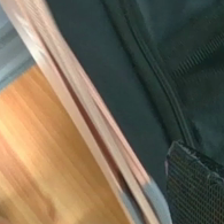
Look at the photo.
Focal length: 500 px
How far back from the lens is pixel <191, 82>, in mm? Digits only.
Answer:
273
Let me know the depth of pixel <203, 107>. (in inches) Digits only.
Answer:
11.1
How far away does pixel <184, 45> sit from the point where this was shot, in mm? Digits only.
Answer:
266
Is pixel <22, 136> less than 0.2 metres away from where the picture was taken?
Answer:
nope
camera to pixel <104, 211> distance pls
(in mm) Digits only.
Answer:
457
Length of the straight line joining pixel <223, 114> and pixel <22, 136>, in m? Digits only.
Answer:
0.215
